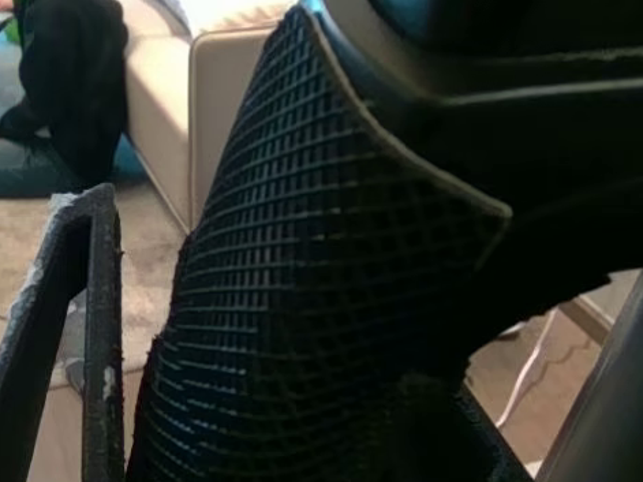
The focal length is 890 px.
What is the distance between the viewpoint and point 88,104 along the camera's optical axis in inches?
97.71

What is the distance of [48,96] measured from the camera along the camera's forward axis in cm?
245.2

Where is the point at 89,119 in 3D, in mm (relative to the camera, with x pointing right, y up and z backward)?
(-682, 360, -2507)

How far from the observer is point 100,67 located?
2453mm

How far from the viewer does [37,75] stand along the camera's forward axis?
2.413m

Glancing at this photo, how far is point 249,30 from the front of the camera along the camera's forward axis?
1.976 meters

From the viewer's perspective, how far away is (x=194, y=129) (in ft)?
6.541

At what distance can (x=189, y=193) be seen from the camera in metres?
2.120

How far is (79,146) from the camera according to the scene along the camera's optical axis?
2.546 m

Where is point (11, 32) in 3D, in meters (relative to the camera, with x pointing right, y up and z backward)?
(-1.010, 0.689, -2.743)

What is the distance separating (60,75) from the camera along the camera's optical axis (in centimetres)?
241.5
